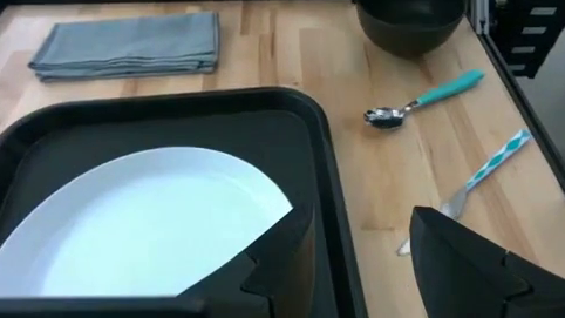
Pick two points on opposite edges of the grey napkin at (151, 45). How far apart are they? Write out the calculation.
True size ~ 23.5 cm
Opposite edges: (37, 53), (218, 41)
Size in pixels = sqrt((218 - 37)**2 + (53 - 41)**2) = 181 px
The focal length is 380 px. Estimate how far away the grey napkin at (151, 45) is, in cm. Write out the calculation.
Depth = focal length * true size / size in pixels = 380 * 23.5 / 181 = 49.3 cm
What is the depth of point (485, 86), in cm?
50.6
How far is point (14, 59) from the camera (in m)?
0.506
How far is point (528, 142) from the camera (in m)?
0.444
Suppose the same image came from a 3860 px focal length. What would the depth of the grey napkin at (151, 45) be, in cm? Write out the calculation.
Depth = focal length * true size / size in pixels = 3860 * 23.5 / 181 = 501.2 cm
